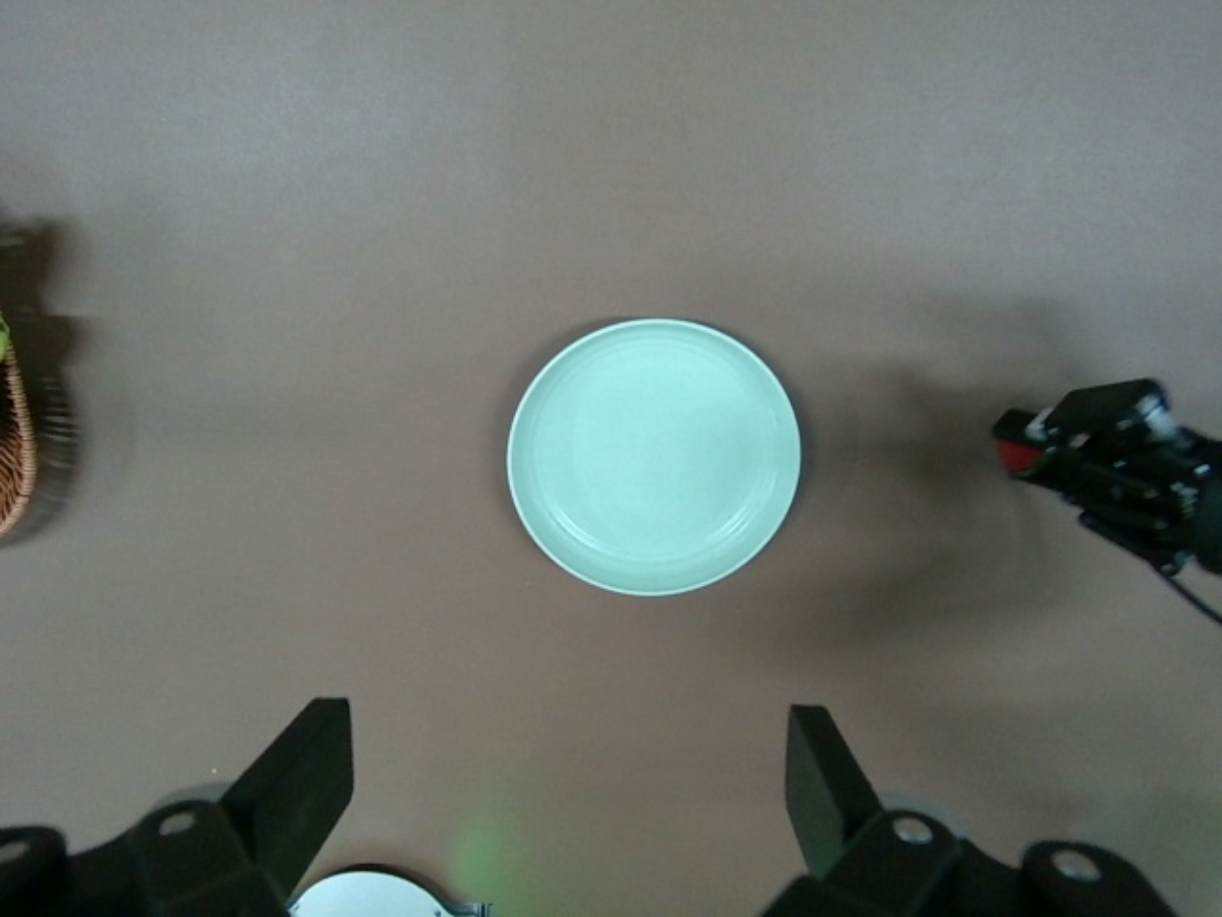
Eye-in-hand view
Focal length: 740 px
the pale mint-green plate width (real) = 0.197 m
